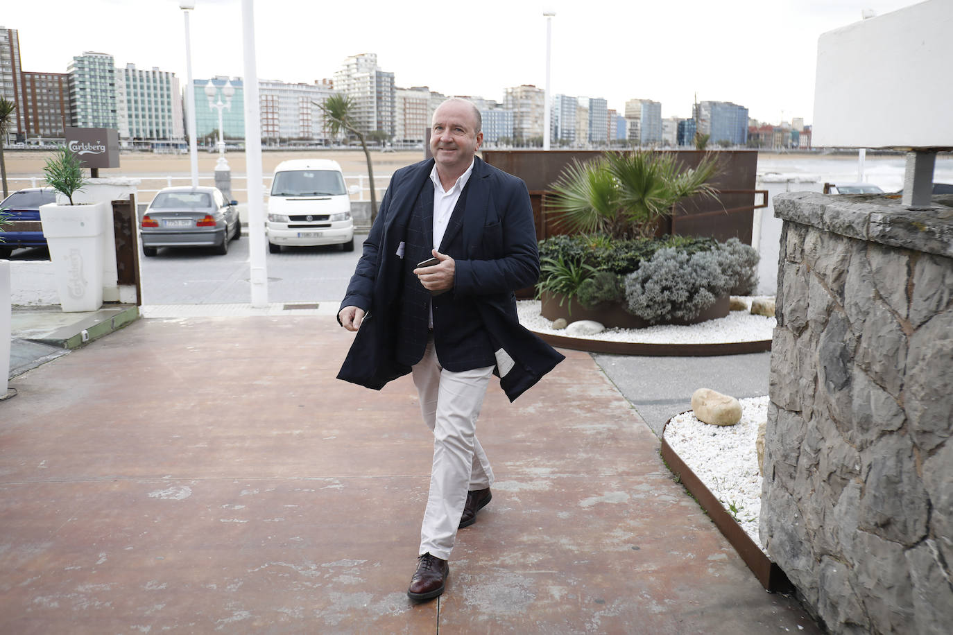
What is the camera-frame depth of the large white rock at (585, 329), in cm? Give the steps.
Edges: (565, 329), (604, 326)
True size parallel to the image plane ≈ 37.9 cm
Size in pixels = sqrt((604 - 565)^2 + (329 - 326)^2) = 39 px
Focal length ≈ 800 px
Depth = focal length * true size / size in pixels = 800 * 37.9 / 39 = 777.4 cm
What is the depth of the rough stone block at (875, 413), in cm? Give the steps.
Edges: (858, 370), (858, 448)
True size parallel to the image plane ≈ 23.3 cm
Size in pixels = 448 - 370 = 78 px
Depth = focal length * true size / size in pixels = 800 * 23.3 / 78 = 239.0 cm
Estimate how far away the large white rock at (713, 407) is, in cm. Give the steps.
Edges: (691, 400), (741, 417)
True size parallel to the image plane ≈ 32.3 cm
Size in pixels = sqrt((741 - 691)^2 + (417 - 400)^2) = 53 px
Depth = focal length * true size / size in pixels = 800 * 32.3 / 53 = 487.5 cm
